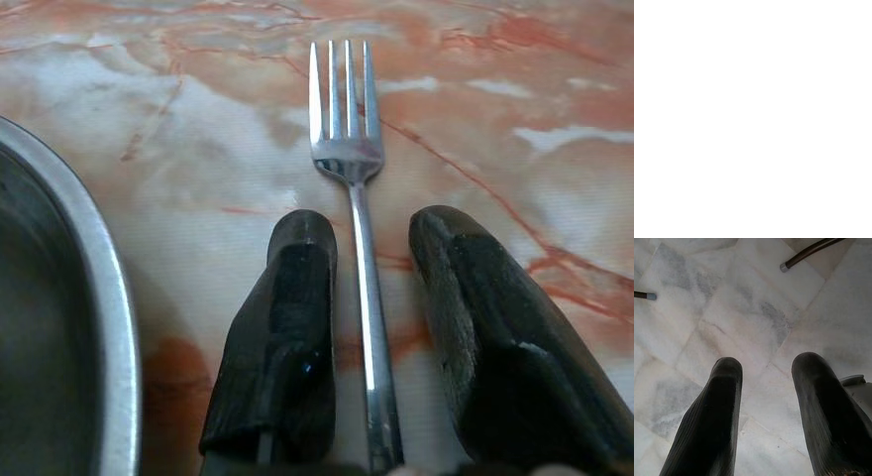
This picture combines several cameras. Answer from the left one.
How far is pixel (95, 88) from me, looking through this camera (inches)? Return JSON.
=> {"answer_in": 6.1}
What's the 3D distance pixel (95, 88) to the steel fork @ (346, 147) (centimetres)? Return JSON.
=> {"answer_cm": 10.3}
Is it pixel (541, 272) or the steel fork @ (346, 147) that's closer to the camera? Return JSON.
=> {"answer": "pixel (541, 272)"}
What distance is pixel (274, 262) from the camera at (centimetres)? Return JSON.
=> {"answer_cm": 7.4}
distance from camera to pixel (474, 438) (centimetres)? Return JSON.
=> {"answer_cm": 6.4}
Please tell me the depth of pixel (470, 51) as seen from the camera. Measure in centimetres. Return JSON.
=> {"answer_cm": 16.9}
